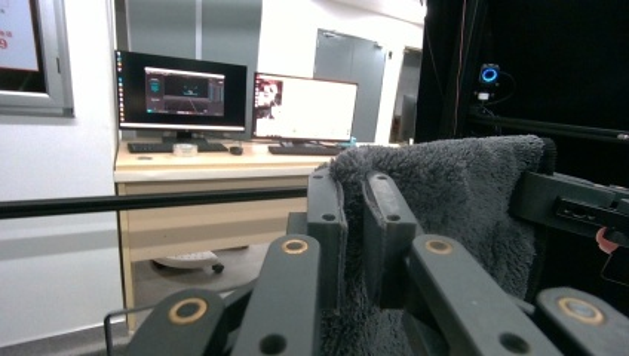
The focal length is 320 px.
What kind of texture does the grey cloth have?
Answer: Fluffy and plush
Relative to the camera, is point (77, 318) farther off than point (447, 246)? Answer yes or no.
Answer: Yes
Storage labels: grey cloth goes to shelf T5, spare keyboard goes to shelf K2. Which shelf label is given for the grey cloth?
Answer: The grey cloth goes to shelf T5.
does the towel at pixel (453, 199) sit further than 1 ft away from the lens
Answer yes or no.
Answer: No
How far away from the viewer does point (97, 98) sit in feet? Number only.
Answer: 3.6
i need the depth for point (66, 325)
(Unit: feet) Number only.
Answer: 4.0
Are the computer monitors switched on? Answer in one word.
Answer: Yes
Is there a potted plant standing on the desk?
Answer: No, there is no potted plant on the desk.
